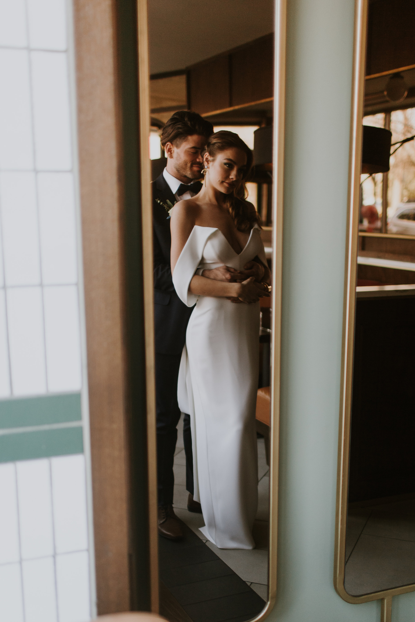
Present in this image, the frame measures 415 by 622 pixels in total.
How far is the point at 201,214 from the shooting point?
1120 mm

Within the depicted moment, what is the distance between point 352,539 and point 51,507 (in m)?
0.82

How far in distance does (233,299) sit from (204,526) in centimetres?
57

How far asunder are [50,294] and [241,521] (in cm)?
74

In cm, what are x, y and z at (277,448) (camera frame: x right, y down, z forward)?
(18, 35, 123)

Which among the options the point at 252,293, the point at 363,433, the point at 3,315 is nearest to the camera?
the point at 3,315

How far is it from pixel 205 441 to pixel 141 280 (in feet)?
1.41

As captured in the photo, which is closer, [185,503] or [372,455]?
[185,503]

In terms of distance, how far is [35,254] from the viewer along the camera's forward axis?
3.28 feet

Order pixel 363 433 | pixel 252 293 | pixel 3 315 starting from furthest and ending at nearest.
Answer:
pixel 363 433 > pixel 252 293 > pixel 3 315

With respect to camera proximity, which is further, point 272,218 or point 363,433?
point 363,433

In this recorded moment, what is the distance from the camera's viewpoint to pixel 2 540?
106 cm

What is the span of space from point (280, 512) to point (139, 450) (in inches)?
16.8

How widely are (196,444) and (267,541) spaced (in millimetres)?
327

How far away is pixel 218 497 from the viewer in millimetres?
1222

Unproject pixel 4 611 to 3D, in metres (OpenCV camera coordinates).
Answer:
(-0.45, 0.67, 1.08)

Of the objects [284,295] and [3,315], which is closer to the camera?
[3,315]

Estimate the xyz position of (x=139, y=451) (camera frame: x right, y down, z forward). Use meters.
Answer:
(-0.16, 0.33, 1.13)

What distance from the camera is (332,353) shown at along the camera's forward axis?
1256 millimetres

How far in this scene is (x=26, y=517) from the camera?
107 cm

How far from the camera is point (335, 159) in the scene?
119 centimetres

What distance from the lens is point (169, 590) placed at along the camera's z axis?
3.82ft

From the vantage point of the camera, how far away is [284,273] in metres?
1.20
